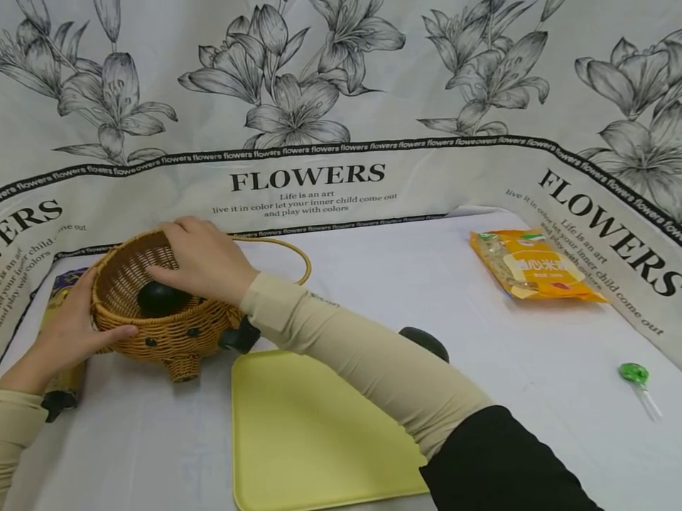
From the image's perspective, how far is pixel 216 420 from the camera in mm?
443

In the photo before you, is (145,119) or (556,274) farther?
(556,274)

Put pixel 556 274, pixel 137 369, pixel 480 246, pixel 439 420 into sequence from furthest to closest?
pixel 480 246 > pixel 556 274 > pixel 137 369 > pixel 439 420

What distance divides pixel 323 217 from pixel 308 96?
0.270 metres

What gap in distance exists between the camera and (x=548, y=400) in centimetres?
50.7

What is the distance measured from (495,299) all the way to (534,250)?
13.2 centimetres

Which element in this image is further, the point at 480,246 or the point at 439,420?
the point at 480,246

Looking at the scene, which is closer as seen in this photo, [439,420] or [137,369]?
[439,420]

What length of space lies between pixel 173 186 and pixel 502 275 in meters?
0.622

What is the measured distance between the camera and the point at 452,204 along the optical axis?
79.9 centimetres

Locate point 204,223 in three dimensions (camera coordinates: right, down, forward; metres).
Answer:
(-0.159, -0.041, 0.380)

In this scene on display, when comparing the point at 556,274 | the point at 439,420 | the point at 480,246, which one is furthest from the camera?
the point at 480,246

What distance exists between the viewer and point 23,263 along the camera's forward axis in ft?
1.725

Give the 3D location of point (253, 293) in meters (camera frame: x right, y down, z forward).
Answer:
(-0.082, 0.039, 0.312)

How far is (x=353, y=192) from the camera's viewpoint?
0.716 meters

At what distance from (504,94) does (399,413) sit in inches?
23.54

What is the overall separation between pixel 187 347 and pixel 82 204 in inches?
15.58

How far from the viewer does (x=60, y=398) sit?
0.384m

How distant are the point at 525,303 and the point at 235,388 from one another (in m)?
0.501

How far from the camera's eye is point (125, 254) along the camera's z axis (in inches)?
19.97

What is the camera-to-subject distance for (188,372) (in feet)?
1.386

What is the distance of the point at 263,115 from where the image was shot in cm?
55.3

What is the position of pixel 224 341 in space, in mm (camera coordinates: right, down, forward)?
(-123, 102, 349)
